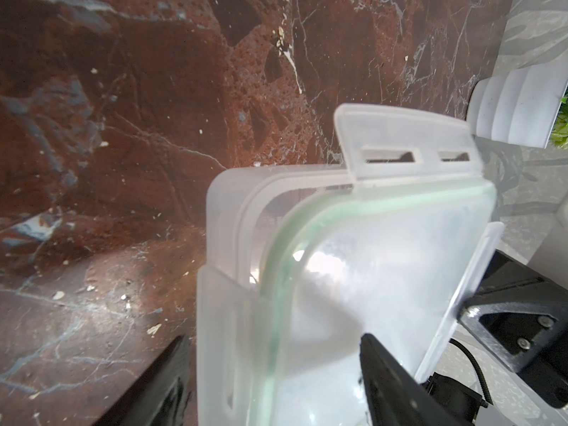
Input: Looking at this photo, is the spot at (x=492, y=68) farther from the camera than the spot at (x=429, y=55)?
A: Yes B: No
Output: A: Yes
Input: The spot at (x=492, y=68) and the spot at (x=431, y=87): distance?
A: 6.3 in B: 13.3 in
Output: B: 13.3 in
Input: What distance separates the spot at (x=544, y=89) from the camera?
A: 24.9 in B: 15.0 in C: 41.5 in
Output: B: 15.0 in
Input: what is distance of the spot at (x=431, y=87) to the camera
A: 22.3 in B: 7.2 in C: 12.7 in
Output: C: 12.7 in
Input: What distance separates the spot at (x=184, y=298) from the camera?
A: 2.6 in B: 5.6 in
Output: B: 5.6 in
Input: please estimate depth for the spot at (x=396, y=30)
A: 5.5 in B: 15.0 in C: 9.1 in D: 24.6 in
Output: C: 9.1 in
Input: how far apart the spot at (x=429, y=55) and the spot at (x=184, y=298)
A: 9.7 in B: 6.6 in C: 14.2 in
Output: C: 14.2 in
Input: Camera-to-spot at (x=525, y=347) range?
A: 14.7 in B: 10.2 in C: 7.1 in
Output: C: 7.1 in
